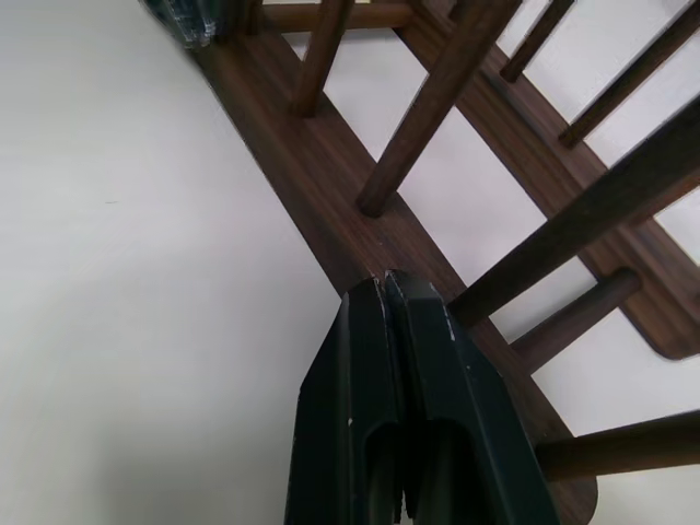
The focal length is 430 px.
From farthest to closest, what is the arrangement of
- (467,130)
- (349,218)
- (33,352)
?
(467,130) → (349,218) → (33,352)

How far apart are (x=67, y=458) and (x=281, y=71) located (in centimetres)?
12.3

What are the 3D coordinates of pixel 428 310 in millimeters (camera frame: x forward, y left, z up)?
(73, -14, -8)

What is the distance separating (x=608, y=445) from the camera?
0.09 metres

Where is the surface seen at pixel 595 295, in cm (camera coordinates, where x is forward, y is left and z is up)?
(16.5, -9.7, -1.2)

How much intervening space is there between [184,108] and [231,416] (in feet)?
0.31

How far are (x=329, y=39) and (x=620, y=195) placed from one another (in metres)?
0.09

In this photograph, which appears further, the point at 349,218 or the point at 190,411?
the point at 349,218

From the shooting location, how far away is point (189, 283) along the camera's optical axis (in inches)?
4.29

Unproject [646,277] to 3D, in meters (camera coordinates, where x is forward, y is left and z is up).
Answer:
(0.176, -0.125, -0.006)

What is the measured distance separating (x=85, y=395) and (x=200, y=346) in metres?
0.03

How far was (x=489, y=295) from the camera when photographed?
9.8cm

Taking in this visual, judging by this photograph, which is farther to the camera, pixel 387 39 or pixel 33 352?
pixel 387 39

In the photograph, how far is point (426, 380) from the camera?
2.37 inches

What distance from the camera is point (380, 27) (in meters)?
0.20

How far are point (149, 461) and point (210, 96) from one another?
10.9 cm

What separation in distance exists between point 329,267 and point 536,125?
114 mm

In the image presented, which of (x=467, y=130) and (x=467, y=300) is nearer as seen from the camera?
(x=467, y=300)

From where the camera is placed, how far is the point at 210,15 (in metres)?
0.14

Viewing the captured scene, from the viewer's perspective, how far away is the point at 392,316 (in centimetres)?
8.3

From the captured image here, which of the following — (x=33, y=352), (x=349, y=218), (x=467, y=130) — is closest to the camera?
(x=33, y=352)

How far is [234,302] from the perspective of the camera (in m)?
0.11

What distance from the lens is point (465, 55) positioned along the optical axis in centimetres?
8.8
